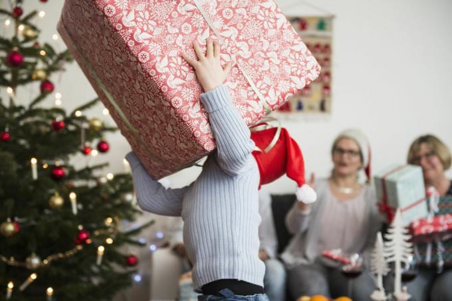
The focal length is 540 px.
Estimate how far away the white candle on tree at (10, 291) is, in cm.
244.1
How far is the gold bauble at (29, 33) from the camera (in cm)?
257.8
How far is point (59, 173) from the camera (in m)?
2.461
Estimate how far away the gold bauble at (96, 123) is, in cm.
266.8
